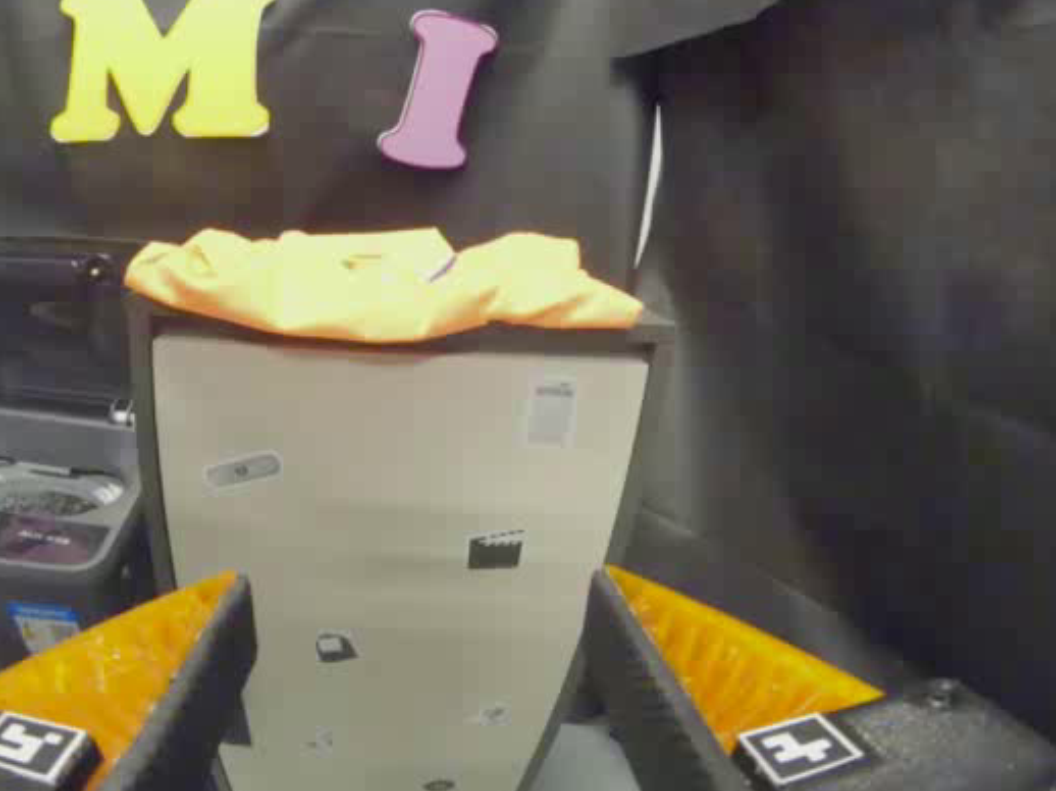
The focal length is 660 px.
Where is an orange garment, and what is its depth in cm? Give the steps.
Position in the image: (374, 284)
Edges: (129, 286), (610, 286)
Size in the image = 610 − 129 = 481 px
True size ≈ 32.1 cm
Depth = focal length × true size ÷ size in the image = 660 × 32.1 ÷ 481 = 44.0 cm
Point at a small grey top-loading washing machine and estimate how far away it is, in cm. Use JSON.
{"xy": [11, 514], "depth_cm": 49.3}
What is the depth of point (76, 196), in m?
0.925
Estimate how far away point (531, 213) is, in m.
1.039
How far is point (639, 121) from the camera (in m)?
0.995
